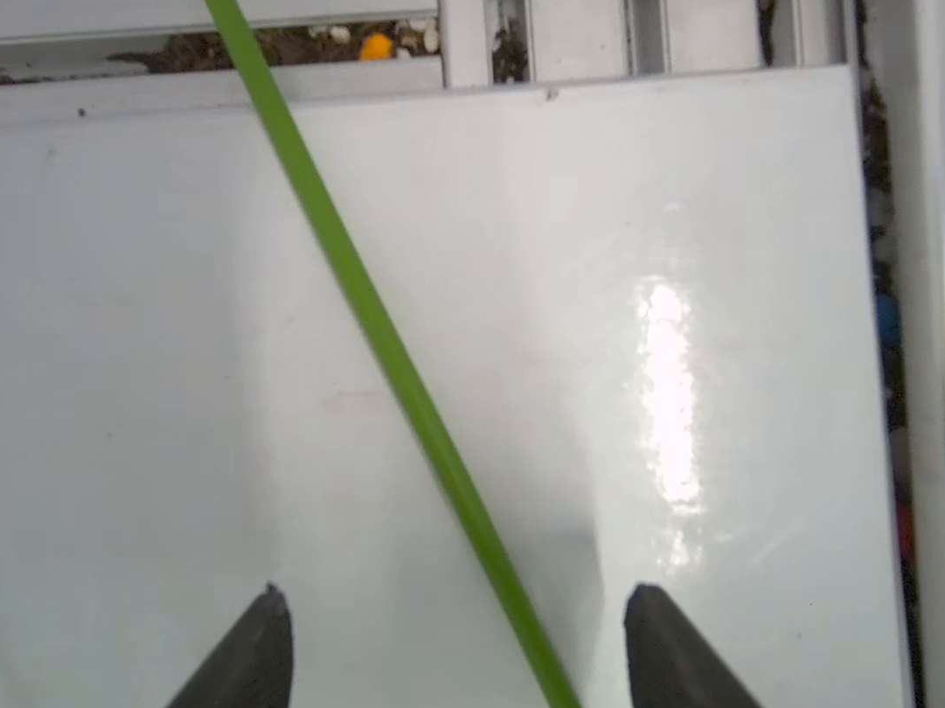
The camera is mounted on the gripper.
- teleop check: sideways distance from claw to the loose tulip stem near (x=355, y=283)? No need to be exact. Reply in plain English.
- The left/right displacement of the loose tulip stem near (x=355, y=283) relative to the tool tip is 2 cm left.
- Going 6.4 cm along the direction the fingers point: short of the loose tulip stem near (x=355, y=283) still?
- No
